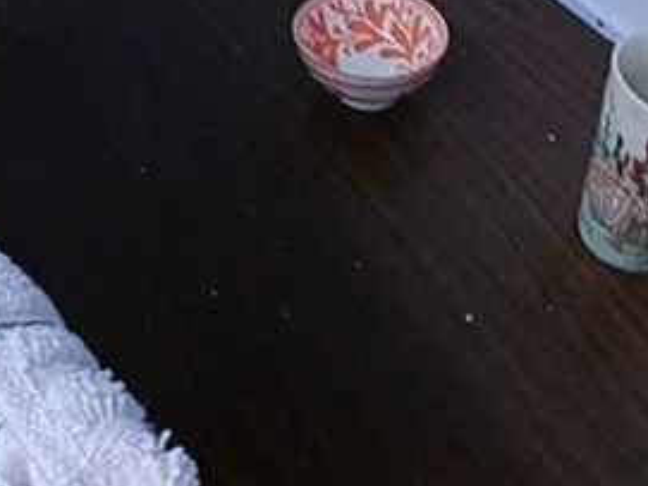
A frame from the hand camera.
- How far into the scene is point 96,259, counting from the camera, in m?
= 0.521
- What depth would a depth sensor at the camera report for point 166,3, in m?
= 0.700
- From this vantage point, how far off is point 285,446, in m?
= 0.442
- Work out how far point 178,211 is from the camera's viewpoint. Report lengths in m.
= 0.547
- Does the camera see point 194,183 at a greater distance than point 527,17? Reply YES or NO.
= NO
